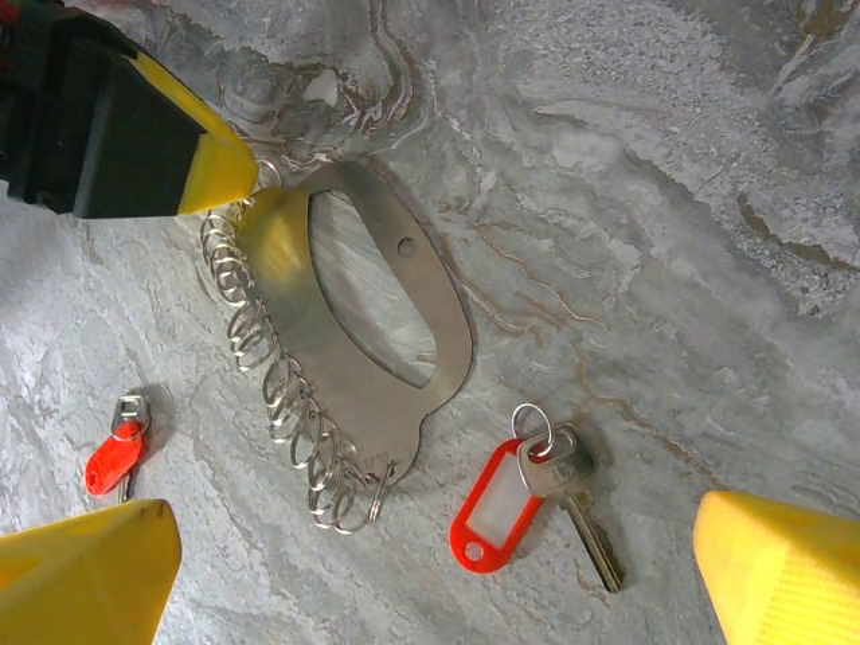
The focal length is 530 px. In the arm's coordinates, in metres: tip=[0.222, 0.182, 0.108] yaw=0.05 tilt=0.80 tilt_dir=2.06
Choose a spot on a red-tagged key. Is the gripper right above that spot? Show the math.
Red-tagged key: pixel (531, 499)
Where the gripper would land: (547, 492)
Gap right in the image ≈ -0.006 m
Gap up in the image ≈ -0.002 m
Image right, in the arm's axes = (cos(yaw), sin(yaw)) = (cos(0.05), sin(0.05)) = (0.999, 0.050)
Image up, in the arm's axes = (-sin(yaw), cos(yaw)) = (-0.050, 0.999)
Move = gap right · image right + gap up · image up = -0.006 · (0.999, 0.050) + (-0.002) · (-0.050, 0.999) = (-0.006, -0.002) m
Goal = tip + move = (0.222, 0.182) + (-0.006, -0.002) = (0.216, 0.180) m
Distance to move = √((-0.006)² + (-0.002)²) = 0.006 m
Lined up (within 0.02 m)? 0.006 < 0.02, so yes
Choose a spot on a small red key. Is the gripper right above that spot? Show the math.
Small red key: pixel (112, 461)
Where the gripper would land: (547, 492)
Gap right in the image ≈ -0.212 m
Gap up in the image ≈ 0.014 m
Image right, in the arm's axes = (cos(yaw), sin(yaw)) = (cos(0.05), sin(0.05)) = (0.999, 0.050)
Image up, in the arm's axes = (-sin(yaw), cos(yaw)) = (-0.050, 0.999)
Move = gap right · image right + gap up · image up = -0.212 · (0.999, 0.050) + 0.014 · (-0.050, 0.999) = (-0.212, 0.003) m
Goal = tip + move = (0.222, 0.182) + (-0.212, 0.003) = (0.010, 0.185) m
Distance to move = √((-0.212)² + 0.003²) = 0.212 m
Lined up (within 0.02 m)? 0.212 ≥ 0.02, so no
